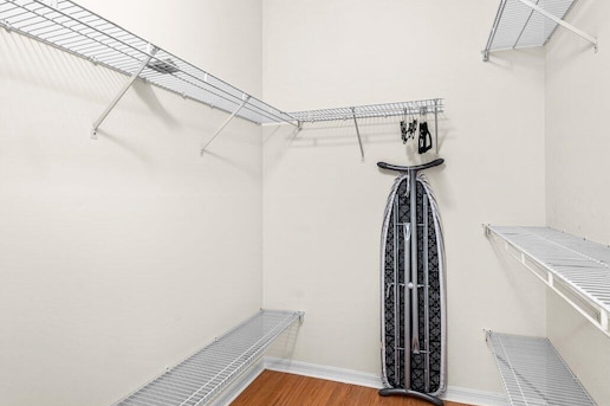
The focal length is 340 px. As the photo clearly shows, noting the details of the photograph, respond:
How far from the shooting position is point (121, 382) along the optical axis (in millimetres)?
1413

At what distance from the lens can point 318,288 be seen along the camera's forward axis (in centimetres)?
239

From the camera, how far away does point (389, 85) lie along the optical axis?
219 cm

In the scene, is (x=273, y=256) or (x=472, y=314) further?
(x=273, y=256)

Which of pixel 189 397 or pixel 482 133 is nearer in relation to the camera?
pixel 189 397

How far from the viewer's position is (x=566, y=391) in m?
1.43

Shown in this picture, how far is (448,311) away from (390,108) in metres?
1.30

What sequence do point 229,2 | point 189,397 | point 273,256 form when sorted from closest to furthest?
point 189,397
point 229,2
point 273,256

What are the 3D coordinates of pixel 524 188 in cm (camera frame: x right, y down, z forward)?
(129, -8, 194)

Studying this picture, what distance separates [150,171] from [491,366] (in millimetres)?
2165

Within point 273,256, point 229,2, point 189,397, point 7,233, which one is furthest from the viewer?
point 273,256

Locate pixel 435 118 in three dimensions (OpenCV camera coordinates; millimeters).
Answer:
(795, -511, 2015)

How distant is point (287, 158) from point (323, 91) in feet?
1.73

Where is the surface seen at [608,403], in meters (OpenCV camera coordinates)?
(1.09, 0.71, 1.20)

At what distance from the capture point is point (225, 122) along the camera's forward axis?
6.16ft

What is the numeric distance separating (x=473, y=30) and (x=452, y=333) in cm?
186

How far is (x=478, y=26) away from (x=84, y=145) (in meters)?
2.17

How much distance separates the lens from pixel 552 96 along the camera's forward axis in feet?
5.73

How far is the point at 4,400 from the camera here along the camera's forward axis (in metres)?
1.04

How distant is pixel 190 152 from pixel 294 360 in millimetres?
1617

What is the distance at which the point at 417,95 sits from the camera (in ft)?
6.99

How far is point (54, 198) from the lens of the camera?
1159 mm

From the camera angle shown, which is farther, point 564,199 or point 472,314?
point 472,314
